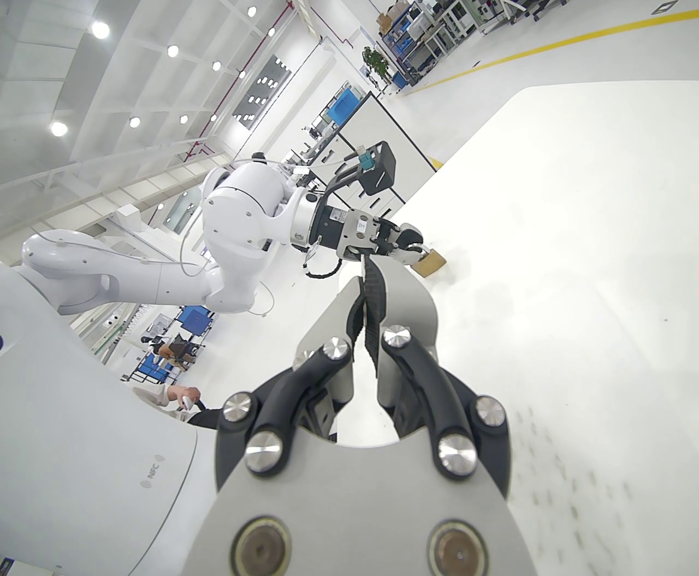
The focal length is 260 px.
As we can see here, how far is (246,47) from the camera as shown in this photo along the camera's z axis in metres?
5.562

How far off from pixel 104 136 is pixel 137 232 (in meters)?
1.708

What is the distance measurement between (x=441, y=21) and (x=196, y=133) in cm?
591.5

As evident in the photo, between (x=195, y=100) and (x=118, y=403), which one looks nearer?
(x=118, y=403)

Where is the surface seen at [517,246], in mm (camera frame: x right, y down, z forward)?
(197, -32, 311)

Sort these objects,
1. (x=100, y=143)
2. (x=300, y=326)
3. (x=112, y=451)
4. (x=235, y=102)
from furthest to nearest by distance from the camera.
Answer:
1. (x=235, y=102)
2. (x=100, y=143)
3. (x=300, y=326)
4. (x=112, y=451)

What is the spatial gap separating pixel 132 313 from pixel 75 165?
9.179ft

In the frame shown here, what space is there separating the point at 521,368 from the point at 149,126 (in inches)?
269.56

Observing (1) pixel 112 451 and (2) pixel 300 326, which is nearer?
(1) pixel 112 451

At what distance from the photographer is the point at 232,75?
18.817ft

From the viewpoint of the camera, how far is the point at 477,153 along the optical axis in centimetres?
52.3

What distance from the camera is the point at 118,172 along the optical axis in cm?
474.0

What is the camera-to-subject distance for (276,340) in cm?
318.3

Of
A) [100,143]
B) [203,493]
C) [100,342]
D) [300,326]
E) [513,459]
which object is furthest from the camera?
[100,342]

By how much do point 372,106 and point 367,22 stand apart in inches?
189.92

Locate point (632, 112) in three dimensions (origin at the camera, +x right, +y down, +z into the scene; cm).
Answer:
(33.4, -19.2, 28.4)

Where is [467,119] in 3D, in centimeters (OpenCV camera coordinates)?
(122.5, -166.3, 277.9)

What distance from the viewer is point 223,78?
5.732 meters

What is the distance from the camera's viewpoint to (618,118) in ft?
0.970

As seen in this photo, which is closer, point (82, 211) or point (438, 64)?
point (82, 211)

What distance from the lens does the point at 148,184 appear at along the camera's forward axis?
5.399 m

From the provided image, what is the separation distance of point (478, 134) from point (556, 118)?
0.622 feet

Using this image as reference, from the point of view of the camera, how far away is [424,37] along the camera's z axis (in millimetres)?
5112
